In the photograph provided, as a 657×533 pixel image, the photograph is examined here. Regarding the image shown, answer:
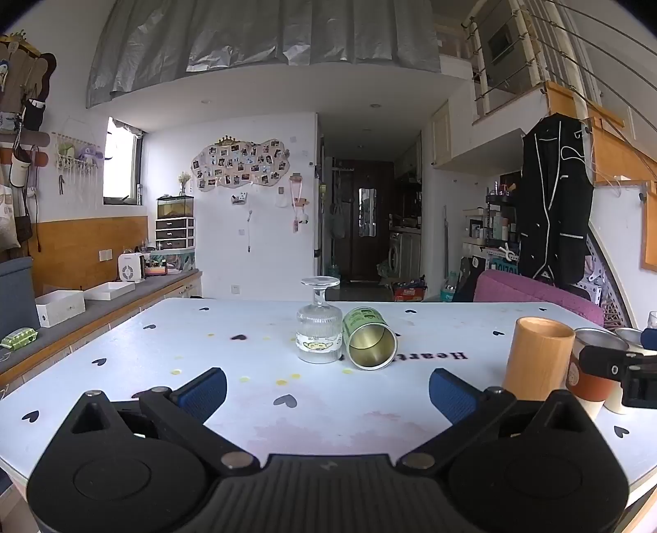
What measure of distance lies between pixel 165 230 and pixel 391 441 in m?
2.69

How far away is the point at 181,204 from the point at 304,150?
116.7 centimetres

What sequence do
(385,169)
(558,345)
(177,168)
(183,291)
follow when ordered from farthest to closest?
(385,169)
(177,168)
(183,291)
(558,345)

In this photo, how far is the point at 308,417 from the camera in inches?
11.82

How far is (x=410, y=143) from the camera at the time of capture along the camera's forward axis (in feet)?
10.98

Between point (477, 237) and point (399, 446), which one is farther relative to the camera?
point (477, 237)

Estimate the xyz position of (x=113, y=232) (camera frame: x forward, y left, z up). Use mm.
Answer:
(2056, 1745, 329)

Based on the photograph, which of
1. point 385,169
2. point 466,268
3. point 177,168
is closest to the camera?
point 466,268

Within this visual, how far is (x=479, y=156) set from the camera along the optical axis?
1772 mm

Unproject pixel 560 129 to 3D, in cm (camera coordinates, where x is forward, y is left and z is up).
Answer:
(80.5, -84.3, 53.3)

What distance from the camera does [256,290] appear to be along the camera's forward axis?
2.68m

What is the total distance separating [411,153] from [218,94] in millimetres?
2391

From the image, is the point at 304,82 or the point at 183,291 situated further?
the point at 183,291

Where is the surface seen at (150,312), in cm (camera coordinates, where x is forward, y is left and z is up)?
(65.2, 43.4, -10.3)

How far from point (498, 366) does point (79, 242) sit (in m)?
2.39

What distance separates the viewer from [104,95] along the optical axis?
1.47 m

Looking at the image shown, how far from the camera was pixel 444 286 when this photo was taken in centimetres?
230.1

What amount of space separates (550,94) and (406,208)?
3.63 meters

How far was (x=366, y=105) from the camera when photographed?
88.45 inches

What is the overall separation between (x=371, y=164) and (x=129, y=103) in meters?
3.49

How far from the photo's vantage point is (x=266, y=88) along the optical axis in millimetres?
1889

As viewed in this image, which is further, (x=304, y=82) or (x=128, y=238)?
(x=128, y=238)

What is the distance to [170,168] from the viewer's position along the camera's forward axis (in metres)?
2.51
